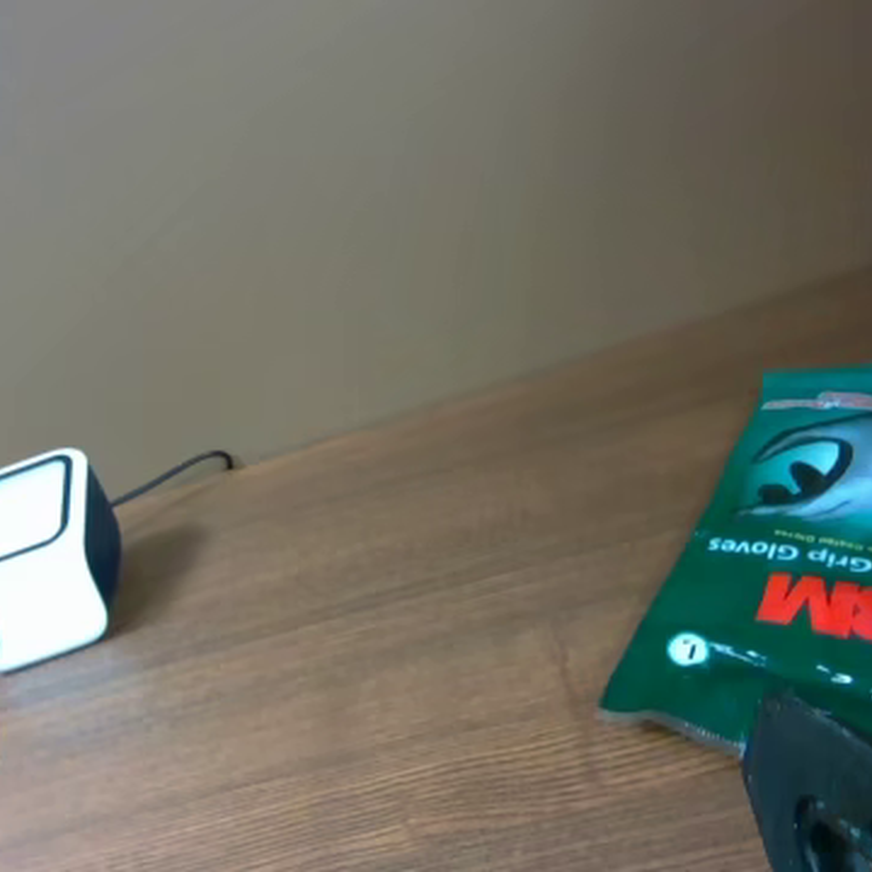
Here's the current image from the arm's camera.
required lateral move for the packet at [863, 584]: Right
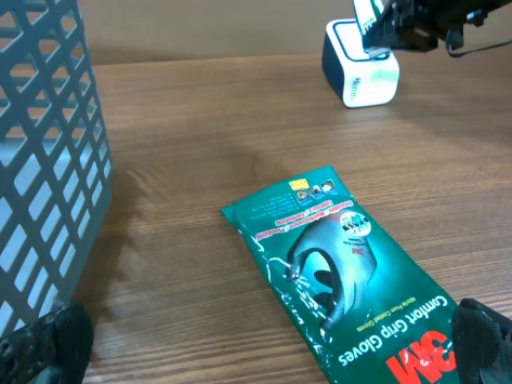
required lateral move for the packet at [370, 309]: Right
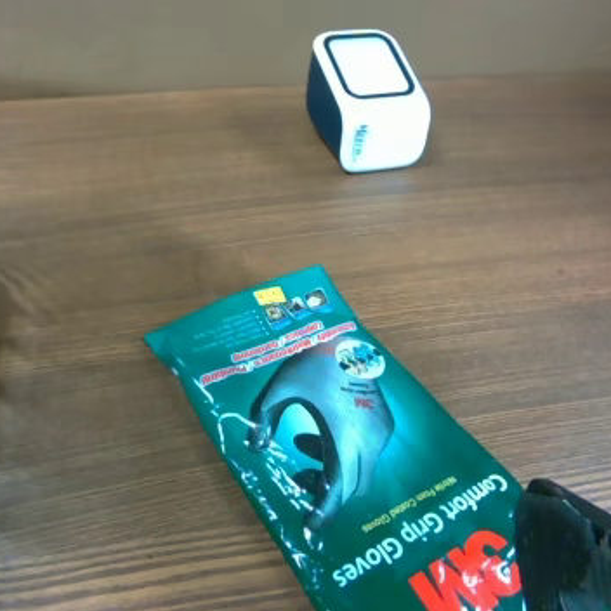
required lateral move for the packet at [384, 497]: Right
